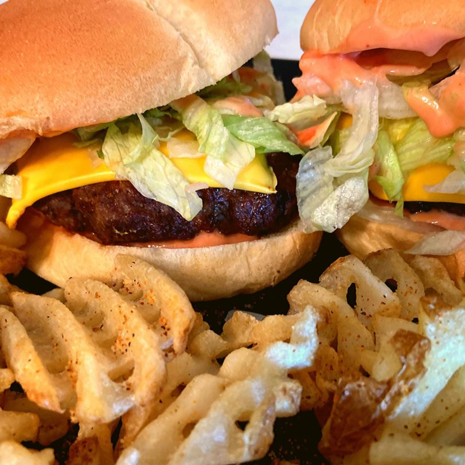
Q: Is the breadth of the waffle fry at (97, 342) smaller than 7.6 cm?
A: Yes
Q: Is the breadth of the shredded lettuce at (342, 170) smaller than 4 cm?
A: Yes
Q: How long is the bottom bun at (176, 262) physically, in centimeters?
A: 9.9 cm
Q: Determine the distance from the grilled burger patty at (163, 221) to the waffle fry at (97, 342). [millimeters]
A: 63 mm
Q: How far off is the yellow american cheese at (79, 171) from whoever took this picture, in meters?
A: 0.278 m
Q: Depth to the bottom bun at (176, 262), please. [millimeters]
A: 278 mm
